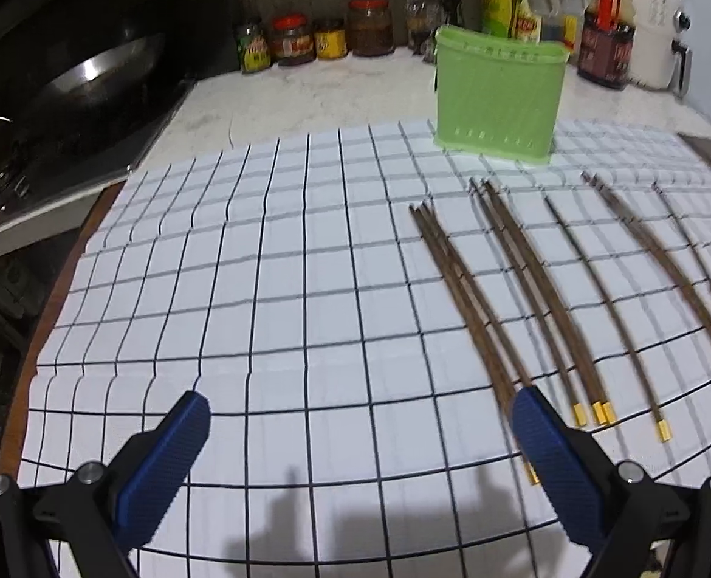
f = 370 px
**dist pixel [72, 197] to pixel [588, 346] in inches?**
27.6 inches

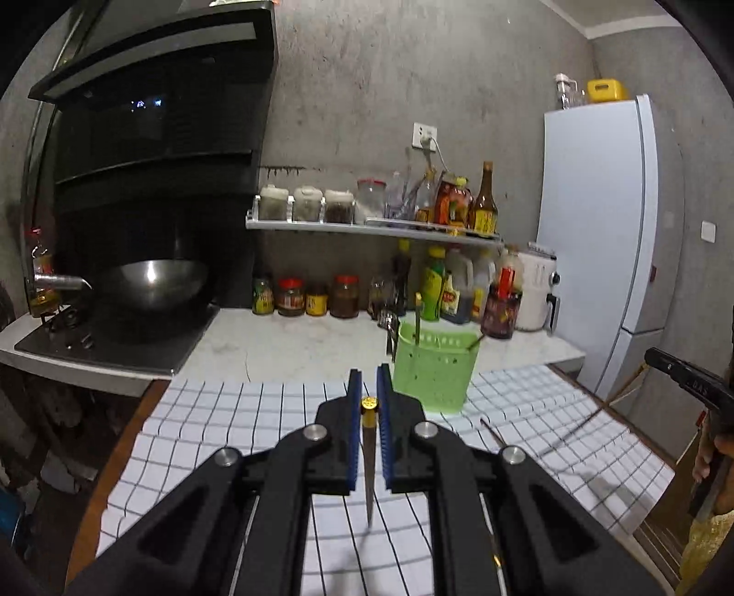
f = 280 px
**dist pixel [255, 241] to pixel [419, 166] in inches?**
23.1 inches

